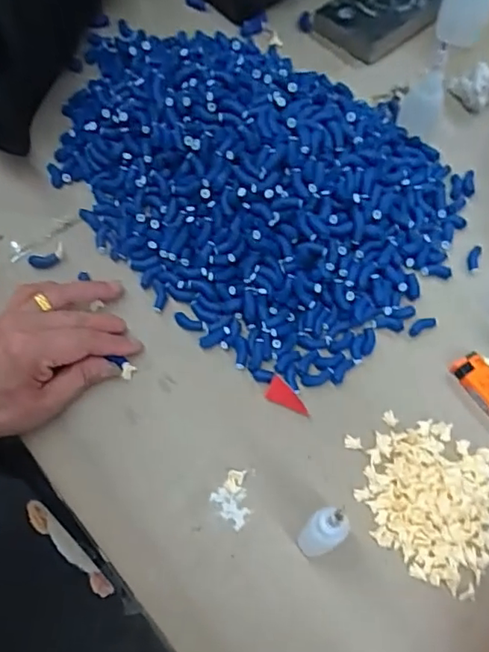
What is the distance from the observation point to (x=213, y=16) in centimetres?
59.0

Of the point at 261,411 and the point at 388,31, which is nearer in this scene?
the point at 261,411

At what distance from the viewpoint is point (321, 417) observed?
0.41 metres

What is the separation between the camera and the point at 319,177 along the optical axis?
458 millimetres

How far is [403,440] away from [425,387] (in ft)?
0.16

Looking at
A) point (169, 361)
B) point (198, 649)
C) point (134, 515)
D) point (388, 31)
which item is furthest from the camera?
point (388, 31)

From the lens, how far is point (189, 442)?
0.40m

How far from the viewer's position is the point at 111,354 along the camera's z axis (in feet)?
1.34

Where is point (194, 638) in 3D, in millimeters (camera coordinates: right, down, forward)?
(-34, 208, 342)

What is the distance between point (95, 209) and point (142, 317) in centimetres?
10.6

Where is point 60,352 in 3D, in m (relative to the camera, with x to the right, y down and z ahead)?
(-0.124, 0.021, 0.381)

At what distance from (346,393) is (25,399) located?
0.23 m

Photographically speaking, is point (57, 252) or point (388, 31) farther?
point (388, 31)

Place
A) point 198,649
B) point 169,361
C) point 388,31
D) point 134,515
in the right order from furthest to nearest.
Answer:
point 388,31 > point 169,361 > point 134,515 > point 198,649

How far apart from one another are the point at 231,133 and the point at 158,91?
78mm

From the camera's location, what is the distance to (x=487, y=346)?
0.43 metres

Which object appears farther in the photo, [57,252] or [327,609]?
[57,252]

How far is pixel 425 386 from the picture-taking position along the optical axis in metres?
0.42

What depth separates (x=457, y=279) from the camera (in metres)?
0.47

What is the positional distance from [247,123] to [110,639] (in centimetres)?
38.1

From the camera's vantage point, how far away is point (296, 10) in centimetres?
62.0

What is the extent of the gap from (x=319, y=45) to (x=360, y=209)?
0.714 ft

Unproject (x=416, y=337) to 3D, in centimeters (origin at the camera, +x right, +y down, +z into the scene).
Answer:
(13.3, 1.2, 44.1)
